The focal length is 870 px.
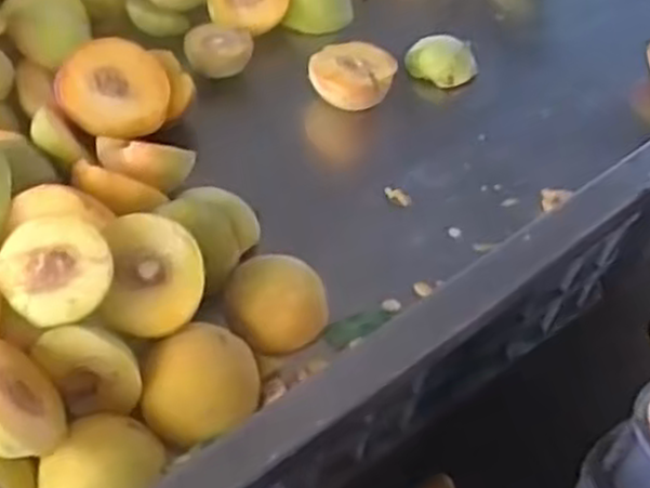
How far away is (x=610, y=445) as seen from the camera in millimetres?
572

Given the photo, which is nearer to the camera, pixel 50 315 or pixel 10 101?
pixel 50 315

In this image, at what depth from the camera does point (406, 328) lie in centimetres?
45.5

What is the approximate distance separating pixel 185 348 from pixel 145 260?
5.1 cm

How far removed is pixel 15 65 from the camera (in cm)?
58.1

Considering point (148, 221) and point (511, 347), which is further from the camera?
point (511, 347)

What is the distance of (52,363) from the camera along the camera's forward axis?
1.408 feet

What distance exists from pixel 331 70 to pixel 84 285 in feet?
0.894

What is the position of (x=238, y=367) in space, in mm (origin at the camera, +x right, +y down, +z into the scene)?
(-46, 65, 455)

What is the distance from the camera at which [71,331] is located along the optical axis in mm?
422

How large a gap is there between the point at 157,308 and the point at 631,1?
517 millimetres

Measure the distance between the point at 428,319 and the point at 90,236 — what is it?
0.591ft

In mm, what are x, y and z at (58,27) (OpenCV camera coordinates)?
(-181, -147, 583)

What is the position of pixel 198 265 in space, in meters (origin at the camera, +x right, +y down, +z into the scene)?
(-0.067, 0.012, 0.458)

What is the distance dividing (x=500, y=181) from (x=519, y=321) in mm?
378

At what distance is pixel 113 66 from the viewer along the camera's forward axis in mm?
566

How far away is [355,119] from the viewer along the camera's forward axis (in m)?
0.656

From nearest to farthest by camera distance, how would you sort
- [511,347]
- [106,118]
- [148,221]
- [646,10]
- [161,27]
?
[148,221] → [106,118] → [161,27] → [646,10] → [511,347]

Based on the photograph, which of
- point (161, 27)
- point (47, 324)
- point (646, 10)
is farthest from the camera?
point (646, 10)

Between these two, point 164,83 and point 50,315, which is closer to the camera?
point 50,315

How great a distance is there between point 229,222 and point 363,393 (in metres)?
0.154

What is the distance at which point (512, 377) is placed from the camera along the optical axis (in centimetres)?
98.9

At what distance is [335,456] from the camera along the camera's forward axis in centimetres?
84.5
